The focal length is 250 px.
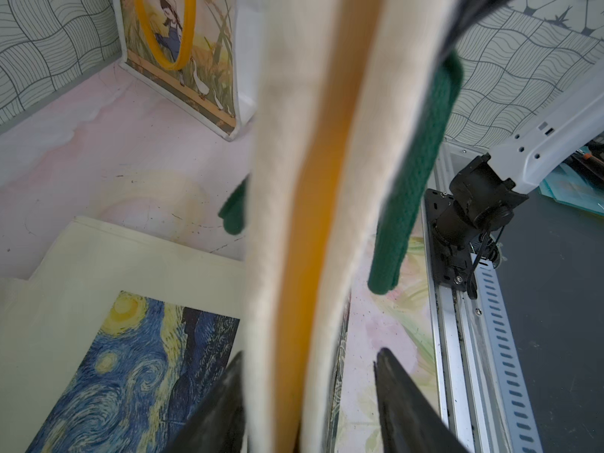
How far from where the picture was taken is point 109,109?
1.581 ft

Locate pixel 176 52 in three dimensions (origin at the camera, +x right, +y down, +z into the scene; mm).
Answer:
(-232, -302, 476)

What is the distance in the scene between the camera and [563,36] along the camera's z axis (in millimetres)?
449

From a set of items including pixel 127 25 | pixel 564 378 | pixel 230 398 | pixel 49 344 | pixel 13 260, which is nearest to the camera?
pixel 230 398

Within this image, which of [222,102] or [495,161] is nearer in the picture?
[495,161]

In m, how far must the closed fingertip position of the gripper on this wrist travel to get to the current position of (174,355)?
0.256

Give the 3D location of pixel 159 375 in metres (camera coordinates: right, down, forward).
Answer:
(-0.149, 0.146, 0.279)

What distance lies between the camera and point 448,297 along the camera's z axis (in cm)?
39.4

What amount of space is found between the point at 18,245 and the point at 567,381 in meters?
0.752

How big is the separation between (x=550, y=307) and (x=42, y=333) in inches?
27.84

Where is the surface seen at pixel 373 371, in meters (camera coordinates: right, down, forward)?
(0.091, 0.170, 0.320)

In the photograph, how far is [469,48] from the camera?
0.489 metres

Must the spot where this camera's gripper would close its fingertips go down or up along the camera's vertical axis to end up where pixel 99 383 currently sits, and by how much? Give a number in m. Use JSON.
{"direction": "down", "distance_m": 0.099}

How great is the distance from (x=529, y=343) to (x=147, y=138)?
69.6 cm

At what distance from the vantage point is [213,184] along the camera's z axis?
1.419 ft

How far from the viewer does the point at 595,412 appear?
0.334m

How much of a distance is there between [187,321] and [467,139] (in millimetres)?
718

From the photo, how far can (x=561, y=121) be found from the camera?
268mm

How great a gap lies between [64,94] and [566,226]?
1.042 metres

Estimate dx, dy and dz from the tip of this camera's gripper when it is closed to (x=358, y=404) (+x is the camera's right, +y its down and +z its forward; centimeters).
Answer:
(6.2, 14.6, 20.1)

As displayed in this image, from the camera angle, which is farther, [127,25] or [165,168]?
[127,25]

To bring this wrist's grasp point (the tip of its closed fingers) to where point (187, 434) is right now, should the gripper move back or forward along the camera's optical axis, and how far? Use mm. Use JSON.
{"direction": "back", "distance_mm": 33}

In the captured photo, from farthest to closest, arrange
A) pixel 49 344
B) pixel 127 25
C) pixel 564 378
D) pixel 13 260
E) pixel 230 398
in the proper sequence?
pixel 127 25, pixel 564 378, pixel 13 260, pixel 49 344, pixel 230 398

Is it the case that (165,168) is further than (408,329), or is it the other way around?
(165,168)

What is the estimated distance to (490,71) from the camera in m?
0.511

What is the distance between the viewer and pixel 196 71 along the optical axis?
0.473 meters

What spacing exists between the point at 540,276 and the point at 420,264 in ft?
0.791
